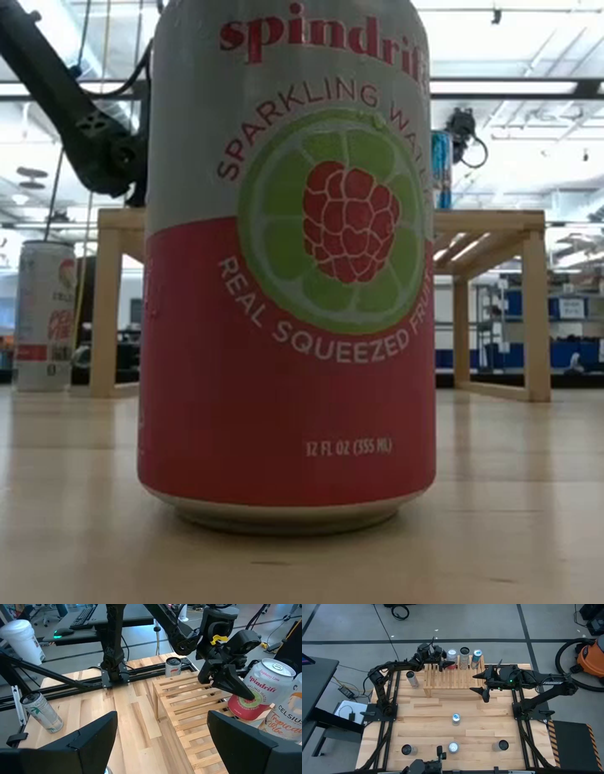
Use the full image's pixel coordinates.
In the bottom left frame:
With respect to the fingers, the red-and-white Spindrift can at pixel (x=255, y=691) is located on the right.
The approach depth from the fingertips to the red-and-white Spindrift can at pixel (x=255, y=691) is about 6.4 inches.
